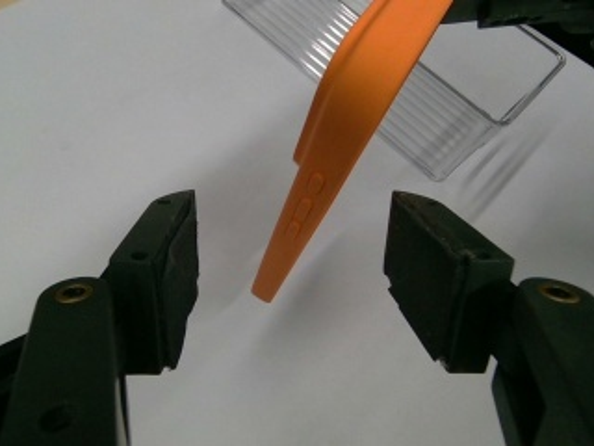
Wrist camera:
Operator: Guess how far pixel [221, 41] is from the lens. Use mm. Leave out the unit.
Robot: 339
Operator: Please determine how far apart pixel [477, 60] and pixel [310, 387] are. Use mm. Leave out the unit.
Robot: 332
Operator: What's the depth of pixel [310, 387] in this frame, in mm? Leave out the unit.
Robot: 240
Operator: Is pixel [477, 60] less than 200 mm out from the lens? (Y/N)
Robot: N
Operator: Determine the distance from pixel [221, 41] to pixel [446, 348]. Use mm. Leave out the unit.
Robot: 326
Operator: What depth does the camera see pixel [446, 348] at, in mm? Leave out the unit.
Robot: 85
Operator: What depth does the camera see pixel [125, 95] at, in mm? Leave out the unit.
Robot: 298
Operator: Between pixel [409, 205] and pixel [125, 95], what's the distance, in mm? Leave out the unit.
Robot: 270
